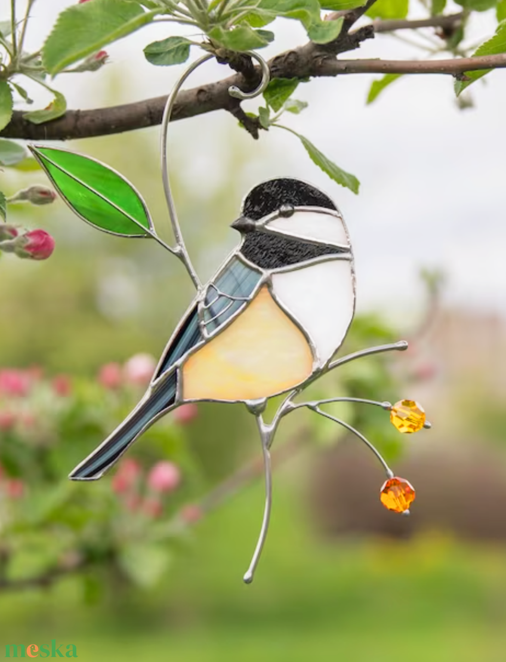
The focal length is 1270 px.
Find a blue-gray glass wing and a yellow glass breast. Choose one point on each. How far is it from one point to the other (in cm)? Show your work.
Blue-gray glass wing: at (213, 310), depth ~ 39.2 cm
Yellow glass breast: at (250, 356), depth ~ 39.7 cm
Offset across the image ~ 1.8 cm
Depth offset = 39.7 - 39.2 = 0.5 cm
Straight-line distance = sqrt(offset across the image**2 + depth offset**2) = sqrt(1.8**2 + 0.5**2) = 1.9 cm
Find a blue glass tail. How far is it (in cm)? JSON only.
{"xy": [127, 432], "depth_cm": 38.7}
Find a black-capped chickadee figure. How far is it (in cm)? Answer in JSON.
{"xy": [253, 313], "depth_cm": 39.7}
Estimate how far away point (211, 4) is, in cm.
37.2
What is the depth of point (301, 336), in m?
0.400
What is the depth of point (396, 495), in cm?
39.8
